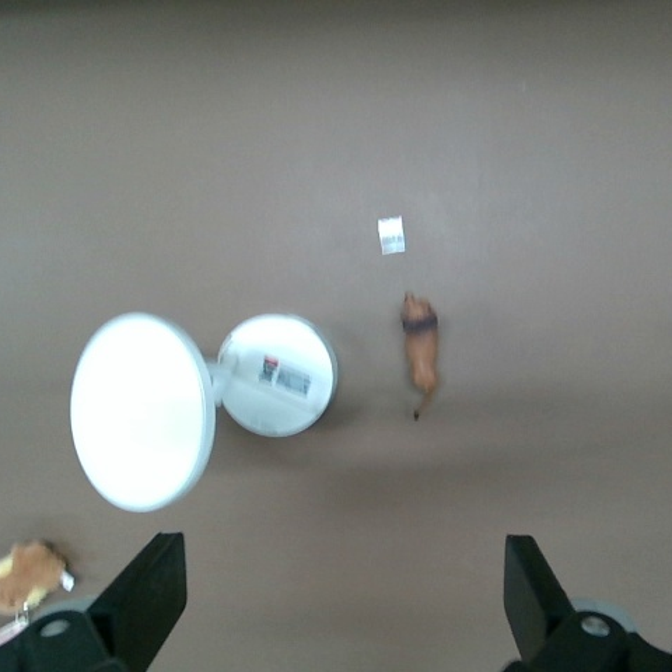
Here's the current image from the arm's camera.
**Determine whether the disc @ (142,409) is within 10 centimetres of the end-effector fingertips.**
No.

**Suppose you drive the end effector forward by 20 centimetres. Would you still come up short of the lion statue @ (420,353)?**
Yes.

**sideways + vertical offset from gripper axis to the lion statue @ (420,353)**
Right: 4.7 centimetres / up: 2.1 centimetres.

